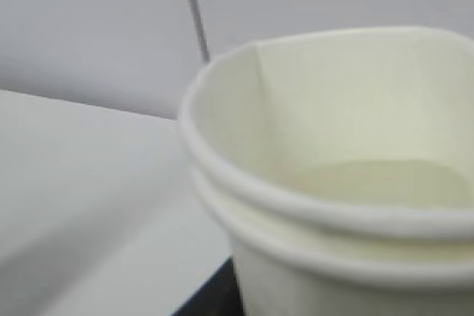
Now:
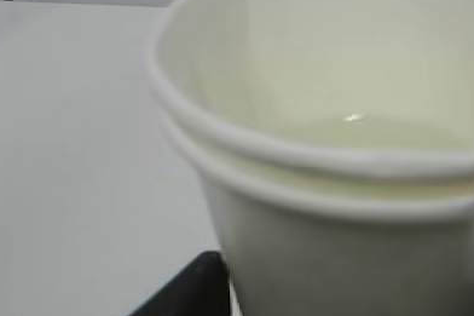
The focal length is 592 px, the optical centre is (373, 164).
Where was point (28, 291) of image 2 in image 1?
out of view
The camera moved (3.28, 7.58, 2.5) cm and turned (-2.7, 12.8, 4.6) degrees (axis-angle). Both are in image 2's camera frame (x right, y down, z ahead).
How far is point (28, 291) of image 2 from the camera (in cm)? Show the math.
Match in image 1: out of view, so can't triangulate
Depth: about 18.1 cm
